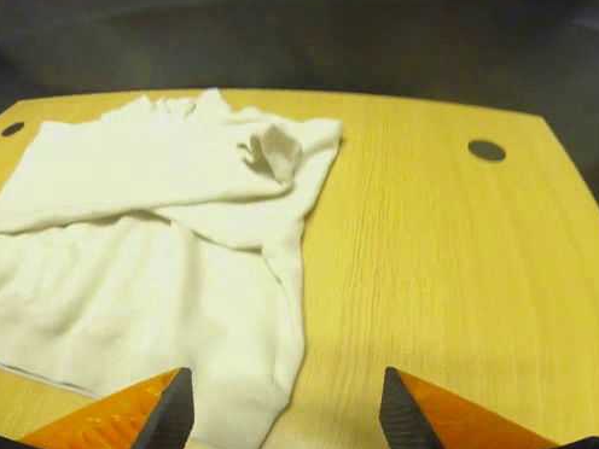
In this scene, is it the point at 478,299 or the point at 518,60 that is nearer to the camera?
the point at 478,299

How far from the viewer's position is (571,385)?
0.756 ft

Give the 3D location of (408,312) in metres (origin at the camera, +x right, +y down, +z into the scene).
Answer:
(0.090, 0.082, 0.302)

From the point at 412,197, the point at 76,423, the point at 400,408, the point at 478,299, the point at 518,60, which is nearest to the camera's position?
the point at 76,423

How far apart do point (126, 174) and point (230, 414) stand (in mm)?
354

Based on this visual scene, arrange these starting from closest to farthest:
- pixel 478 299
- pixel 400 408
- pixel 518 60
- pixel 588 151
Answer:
1. pixel 400 408
2. pixel 478 299
3. pixel 518 60
4. pixel 588 151

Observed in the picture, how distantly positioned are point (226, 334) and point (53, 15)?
778 millimetres

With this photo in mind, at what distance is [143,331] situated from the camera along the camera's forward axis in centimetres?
27.7

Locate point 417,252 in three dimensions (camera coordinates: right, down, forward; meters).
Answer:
(0.111, 0.030, 0.350)

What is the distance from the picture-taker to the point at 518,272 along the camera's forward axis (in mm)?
324

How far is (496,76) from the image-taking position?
525 mm

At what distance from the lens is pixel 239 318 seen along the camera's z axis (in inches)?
11.45

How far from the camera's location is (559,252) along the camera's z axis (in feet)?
1.103

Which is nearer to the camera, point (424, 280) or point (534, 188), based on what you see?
point (424, 280)

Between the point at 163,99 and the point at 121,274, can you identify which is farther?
the point at 163,99

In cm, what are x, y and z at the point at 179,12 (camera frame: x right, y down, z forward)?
(-20.1, -40.8, 54.2)

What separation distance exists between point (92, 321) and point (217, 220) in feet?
0.526

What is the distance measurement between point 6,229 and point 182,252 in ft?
0.814

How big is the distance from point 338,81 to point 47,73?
0.648 m

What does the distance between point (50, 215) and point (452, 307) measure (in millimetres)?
427

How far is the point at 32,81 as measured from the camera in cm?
69.9

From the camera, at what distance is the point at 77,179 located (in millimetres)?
454

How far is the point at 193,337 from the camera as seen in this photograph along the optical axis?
27.4 cm
